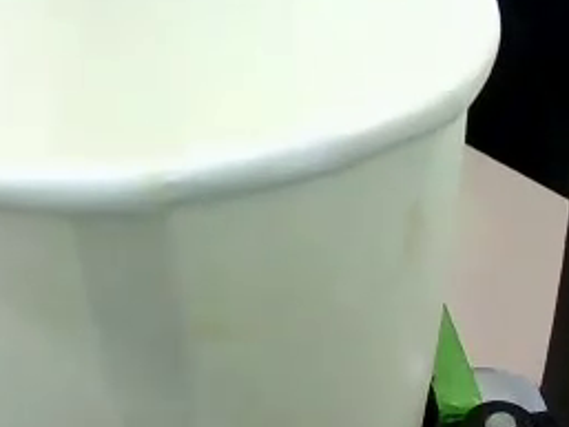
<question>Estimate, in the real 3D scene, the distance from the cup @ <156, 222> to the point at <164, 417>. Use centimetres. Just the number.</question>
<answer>2.6</answer>
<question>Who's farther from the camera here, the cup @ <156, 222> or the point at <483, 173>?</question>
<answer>point at <483, 173></answer>
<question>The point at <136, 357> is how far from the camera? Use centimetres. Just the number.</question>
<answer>7.7</answer>
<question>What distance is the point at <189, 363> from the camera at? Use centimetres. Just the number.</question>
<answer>7.9</answer>
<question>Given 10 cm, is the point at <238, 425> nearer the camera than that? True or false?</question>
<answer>true</answer>
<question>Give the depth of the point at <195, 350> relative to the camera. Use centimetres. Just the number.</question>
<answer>7.8</answer>
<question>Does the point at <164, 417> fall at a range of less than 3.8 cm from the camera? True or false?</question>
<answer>false</answer>
